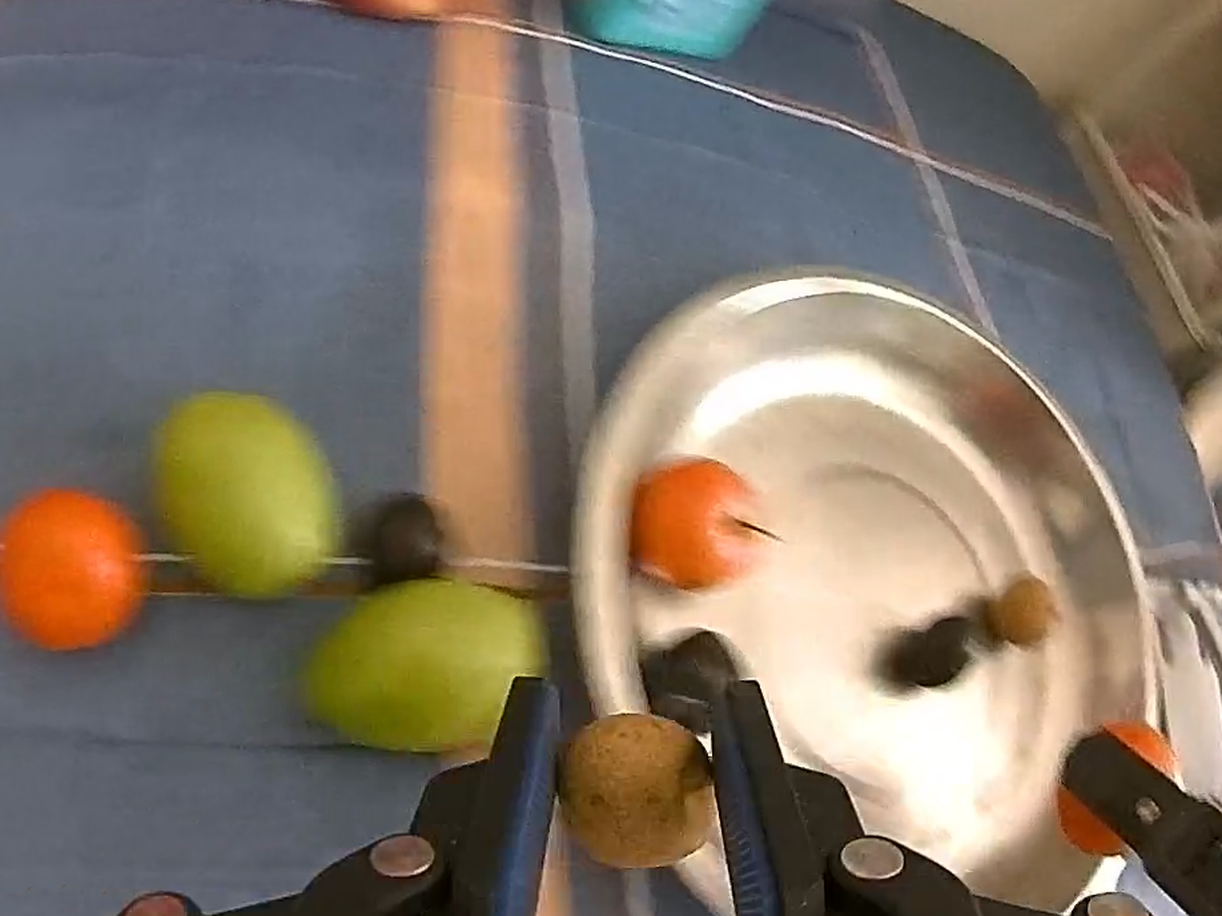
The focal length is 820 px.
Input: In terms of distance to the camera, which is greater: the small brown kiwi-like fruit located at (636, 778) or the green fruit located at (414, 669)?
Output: green fruit
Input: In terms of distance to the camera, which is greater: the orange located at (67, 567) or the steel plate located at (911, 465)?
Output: steel plate
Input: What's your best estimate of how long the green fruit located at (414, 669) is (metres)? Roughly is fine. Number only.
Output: 0.05
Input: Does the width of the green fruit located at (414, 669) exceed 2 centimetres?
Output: yes
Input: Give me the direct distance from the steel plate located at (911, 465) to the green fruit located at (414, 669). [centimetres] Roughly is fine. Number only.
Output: 20
